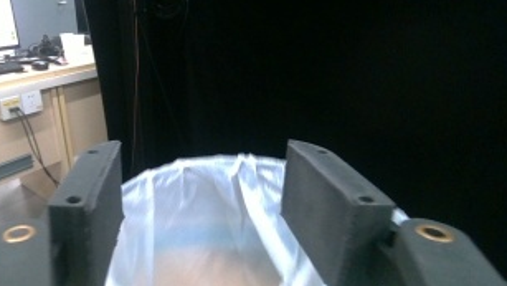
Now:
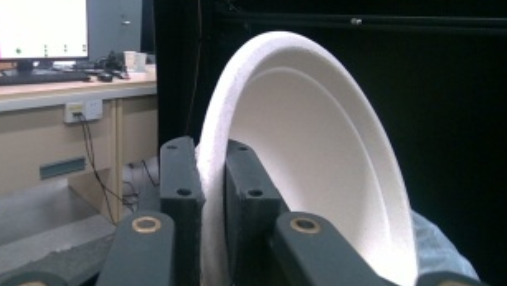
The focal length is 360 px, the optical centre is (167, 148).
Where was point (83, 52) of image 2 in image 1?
[12, 39]
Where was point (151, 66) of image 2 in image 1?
[89, 48]
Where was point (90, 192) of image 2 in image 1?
[44, 189]
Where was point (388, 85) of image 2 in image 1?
[332, 42]
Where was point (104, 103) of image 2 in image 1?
[43, 93]
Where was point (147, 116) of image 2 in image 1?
[93, 101]
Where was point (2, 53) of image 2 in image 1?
out of view
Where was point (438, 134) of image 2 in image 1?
[384, 88]
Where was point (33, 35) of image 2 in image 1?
out of view
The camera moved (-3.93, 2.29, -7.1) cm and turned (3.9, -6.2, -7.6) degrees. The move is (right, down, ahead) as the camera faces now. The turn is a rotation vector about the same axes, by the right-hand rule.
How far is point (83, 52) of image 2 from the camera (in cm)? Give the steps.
In image 1: (12, 39)
Lens distortion: small
Without the rotation = (12, 39) rotated by (-3.9, 6.2, 7.6) degrees = (72, 53)
Parallax in x = 72 - 83 = -11 px
Pixels from centre = 72 - 167 = -95 px
Depth = (focal length * move right - pixels from centre * move ahead) / parallax = (360 * (-3.93) - (-95) * (-7.1)) / (-11) = (-1414.8 - 674.5) / (-11) = -2089.3 / (-11) = 189.9 cm
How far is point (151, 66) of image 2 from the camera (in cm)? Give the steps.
In image 1: (89, 48)
Lens distortion: small
Without the rotation = (89, 48) rotated by (-3.9, 6.2, 7.6) degrees = (142, 69)
Parallax in x = 142 - 151 = -9 px, too small to triangulate
Depth by eye ≈ 208.7 cm
